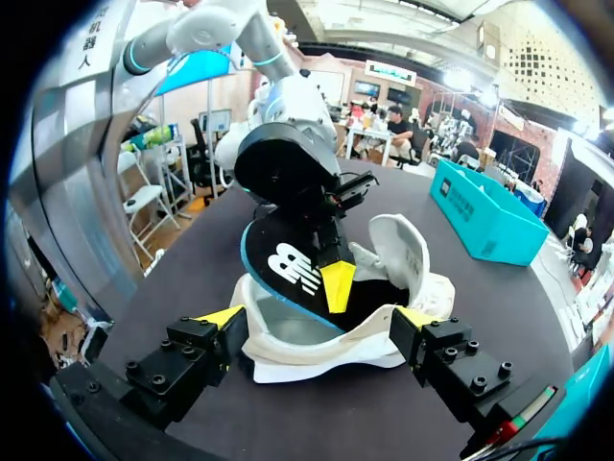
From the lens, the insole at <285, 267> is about 134 millimetres away.
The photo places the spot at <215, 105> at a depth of 2674 millimetres.
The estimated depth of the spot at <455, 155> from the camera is 3144 millimetres.
